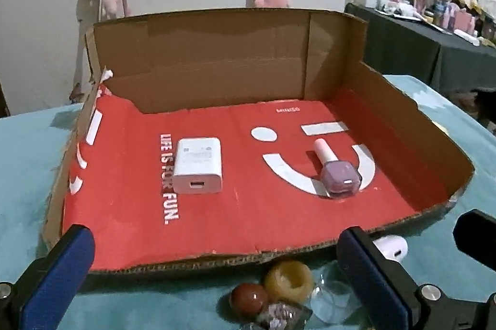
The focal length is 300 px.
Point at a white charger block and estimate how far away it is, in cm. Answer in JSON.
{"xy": [199, 157], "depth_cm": 28.1}
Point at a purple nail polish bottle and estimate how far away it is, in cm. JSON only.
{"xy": [340, 178], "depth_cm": 26.2}
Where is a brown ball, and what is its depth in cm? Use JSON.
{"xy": [249, 299], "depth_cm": 17.1}
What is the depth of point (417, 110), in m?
0.266
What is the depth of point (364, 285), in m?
0.081
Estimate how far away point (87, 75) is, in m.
1.340
